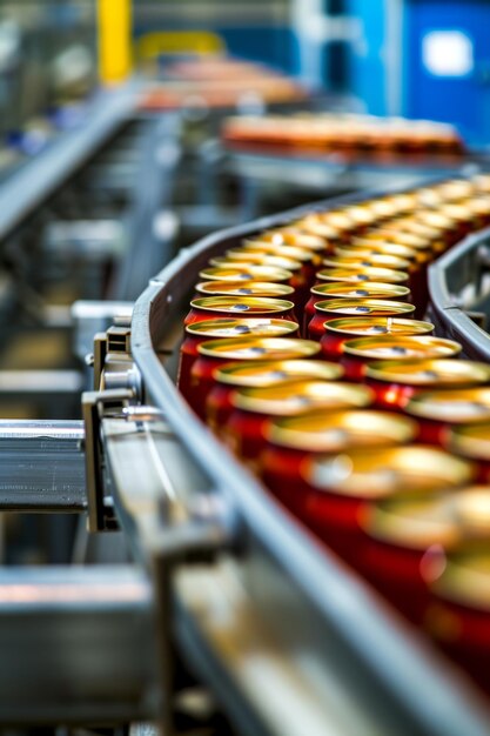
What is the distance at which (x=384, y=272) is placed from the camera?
210 centimetres

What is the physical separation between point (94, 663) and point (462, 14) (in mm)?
7412

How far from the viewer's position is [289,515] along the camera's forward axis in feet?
3.60

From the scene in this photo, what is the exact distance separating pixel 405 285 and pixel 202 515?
1167mm

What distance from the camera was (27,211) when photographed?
5.09 m

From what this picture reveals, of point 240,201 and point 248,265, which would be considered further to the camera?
point 240,201

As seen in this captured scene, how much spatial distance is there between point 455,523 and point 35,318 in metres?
4.55

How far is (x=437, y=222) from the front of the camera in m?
2.82

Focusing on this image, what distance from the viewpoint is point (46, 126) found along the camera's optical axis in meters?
10.4

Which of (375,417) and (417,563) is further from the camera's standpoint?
(375,417)

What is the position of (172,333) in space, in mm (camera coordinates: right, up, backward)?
(-147, 70, -2377)

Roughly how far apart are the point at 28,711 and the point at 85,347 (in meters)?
1.93

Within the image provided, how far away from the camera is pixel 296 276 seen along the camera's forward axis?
2096mm

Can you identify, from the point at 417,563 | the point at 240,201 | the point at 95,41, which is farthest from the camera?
the point at 95,41

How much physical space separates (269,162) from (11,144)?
3706 millimetres

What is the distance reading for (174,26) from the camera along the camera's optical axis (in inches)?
965

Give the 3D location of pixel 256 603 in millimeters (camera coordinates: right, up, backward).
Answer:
(10, -208, -1044)

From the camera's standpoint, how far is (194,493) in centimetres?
126

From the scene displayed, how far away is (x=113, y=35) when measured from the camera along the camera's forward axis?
71.4 ft

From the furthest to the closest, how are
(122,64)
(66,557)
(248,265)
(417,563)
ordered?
(122,64), (66,557), (248,265), (417,563)

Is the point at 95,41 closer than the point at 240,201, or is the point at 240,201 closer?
the point at 240,201

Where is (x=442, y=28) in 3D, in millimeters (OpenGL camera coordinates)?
(1370, 2352, -8195)

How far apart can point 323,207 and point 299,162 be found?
218 cm
